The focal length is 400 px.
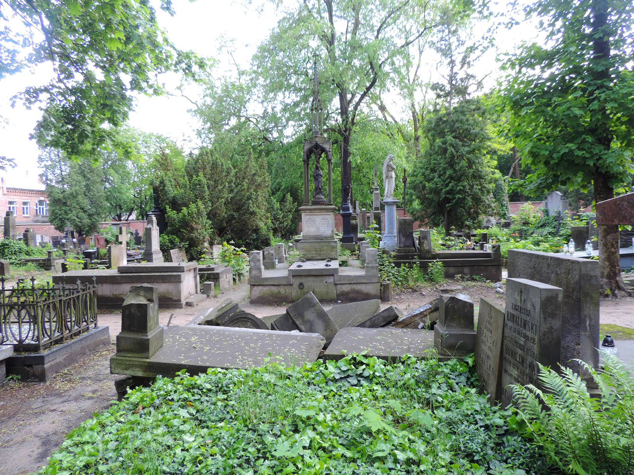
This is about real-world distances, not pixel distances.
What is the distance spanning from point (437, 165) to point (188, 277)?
1608 centimetres

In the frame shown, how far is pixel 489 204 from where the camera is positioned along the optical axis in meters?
21.6

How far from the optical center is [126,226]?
4062cm

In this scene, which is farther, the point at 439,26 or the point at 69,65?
the point at 439,26

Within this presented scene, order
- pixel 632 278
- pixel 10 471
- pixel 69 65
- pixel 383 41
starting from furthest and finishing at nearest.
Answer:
1. pixel 383 41
2. pixel 632 278
3. pixel 69 65
4. pixel 10 471

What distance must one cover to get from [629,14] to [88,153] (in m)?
12.1

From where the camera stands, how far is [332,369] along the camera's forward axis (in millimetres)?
4020

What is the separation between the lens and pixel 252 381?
3.70 metres

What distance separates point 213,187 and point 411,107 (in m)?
19.0

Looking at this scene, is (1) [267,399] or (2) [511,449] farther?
(1) [267,399]

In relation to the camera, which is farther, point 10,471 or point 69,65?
point 69,65

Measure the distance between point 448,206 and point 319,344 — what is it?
61.7 feet

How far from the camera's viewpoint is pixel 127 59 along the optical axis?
7.76 m

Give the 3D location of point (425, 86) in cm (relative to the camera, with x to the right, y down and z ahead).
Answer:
(776, -1082, 2823)

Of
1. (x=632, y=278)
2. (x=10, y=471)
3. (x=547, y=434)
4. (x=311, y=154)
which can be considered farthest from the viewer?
(x=311, y=154)

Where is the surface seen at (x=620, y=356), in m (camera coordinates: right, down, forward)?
(3.03, 1.19, 3.96)

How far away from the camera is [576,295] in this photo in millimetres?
3096

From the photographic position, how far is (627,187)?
9539 millimetres

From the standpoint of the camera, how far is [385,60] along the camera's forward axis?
2152cm

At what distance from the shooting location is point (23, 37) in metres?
7.39

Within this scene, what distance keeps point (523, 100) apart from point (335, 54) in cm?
1447

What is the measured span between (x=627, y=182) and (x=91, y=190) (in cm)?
3599

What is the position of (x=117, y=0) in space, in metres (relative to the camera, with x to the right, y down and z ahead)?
(-3.08, -3.67, 6.12)
